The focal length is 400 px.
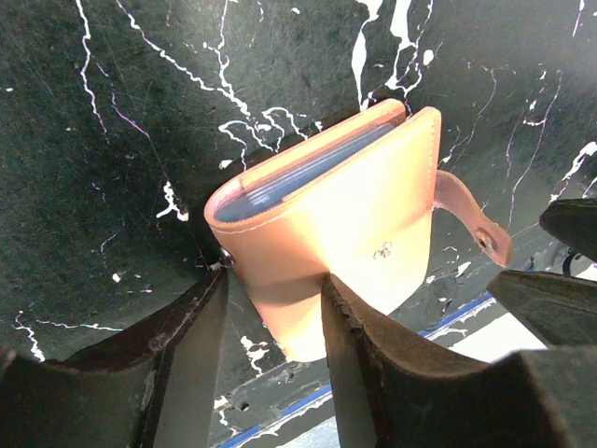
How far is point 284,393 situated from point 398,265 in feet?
0.41

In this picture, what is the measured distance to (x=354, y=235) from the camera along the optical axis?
0.456 ft

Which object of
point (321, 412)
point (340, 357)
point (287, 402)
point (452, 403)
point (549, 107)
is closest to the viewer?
point (452, 403)

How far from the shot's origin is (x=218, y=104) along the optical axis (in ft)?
0.34

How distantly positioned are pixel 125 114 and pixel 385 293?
0.13 m

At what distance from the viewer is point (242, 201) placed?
118 mm

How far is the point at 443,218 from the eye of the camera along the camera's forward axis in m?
0.20

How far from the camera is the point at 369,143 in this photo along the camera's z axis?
0.417 feet

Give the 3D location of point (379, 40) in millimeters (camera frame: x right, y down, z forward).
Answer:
(23, -52, 116)

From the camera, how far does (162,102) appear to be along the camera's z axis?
0.10m

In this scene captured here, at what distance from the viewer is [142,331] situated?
0.278 ft

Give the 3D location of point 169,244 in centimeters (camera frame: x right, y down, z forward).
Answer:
(-4.1, 0.6, 12.6)

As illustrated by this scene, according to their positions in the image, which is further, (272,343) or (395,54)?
(272,343)

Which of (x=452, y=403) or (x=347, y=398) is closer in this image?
(x=452, y=403)

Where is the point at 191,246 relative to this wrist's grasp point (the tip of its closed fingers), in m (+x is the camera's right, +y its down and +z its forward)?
(-0.025, -0.012, -0.017)

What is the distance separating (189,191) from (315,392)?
201mm

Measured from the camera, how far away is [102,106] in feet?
0.30

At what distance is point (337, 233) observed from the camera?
0.13 meters

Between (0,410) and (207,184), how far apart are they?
9.0cm

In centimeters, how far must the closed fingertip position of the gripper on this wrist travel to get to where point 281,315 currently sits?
1.7

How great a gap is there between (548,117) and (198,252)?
16.5 centimetres

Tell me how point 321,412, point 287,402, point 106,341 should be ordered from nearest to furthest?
point 106,341 → point 287,402 → point 321,412

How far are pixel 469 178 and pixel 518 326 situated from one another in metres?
0.28

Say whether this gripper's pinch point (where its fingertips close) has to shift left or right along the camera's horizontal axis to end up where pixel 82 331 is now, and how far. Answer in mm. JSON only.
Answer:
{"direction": "left", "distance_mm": 63}

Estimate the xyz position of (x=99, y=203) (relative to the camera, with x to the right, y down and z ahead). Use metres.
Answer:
(-0.054, -0.005, 0.105)

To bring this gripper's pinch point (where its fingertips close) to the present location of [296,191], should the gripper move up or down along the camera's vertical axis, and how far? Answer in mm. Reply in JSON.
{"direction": "up", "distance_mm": 28}

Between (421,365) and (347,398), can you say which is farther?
(347,398)
